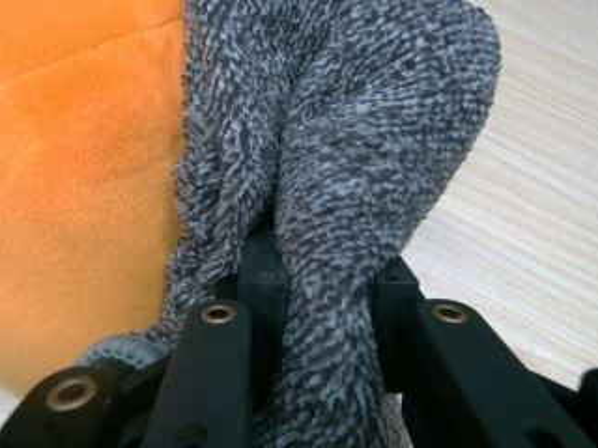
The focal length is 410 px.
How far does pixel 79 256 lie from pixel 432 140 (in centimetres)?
8.3

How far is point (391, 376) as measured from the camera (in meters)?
0.08

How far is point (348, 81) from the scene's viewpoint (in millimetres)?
89

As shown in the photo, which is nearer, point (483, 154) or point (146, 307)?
point (146, 307)

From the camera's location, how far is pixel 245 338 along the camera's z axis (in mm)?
64

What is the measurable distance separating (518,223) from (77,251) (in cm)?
21.4

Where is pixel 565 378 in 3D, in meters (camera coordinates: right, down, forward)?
(0.119, 0.069, 0.189)

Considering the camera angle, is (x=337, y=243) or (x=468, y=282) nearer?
(x=337, y=243)

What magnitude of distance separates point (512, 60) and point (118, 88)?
0.28 meters

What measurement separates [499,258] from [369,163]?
6.25 inches

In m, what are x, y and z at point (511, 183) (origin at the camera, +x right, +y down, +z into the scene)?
(0.119, -0.023, 0.235)

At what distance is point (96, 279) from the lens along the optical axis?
93 millimetres

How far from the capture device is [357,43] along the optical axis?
0.09 metres

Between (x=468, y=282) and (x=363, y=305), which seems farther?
(x=468, y=282)

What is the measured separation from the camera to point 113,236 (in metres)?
0.09

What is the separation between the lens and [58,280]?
0.297 ft

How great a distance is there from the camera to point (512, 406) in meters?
0.05

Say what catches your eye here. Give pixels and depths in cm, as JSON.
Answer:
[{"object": "grey knitted cover", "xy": [346, 187], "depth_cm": 8.1}]
